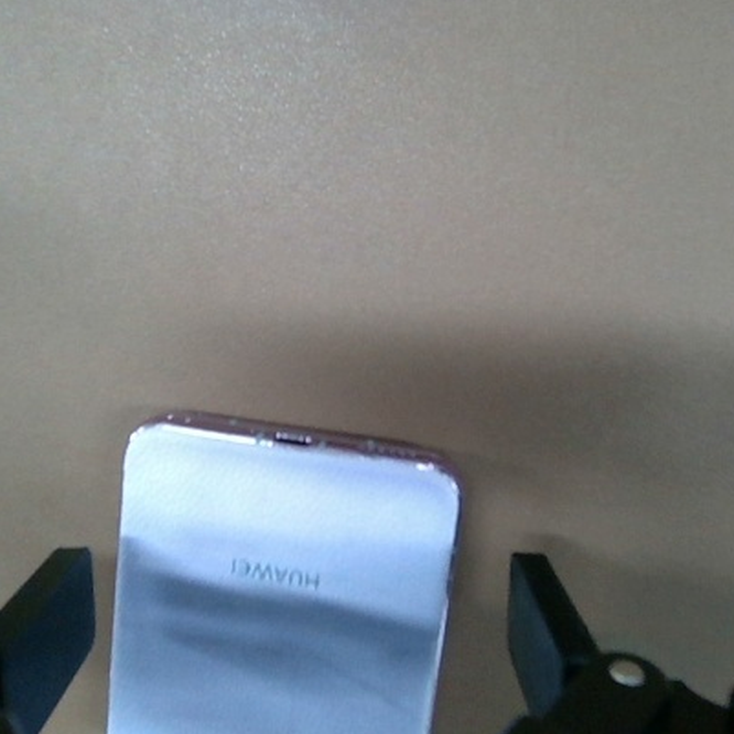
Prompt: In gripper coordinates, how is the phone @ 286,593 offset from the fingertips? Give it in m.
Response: 0.004 m to the left, 0.001 m down and 0.009 m back

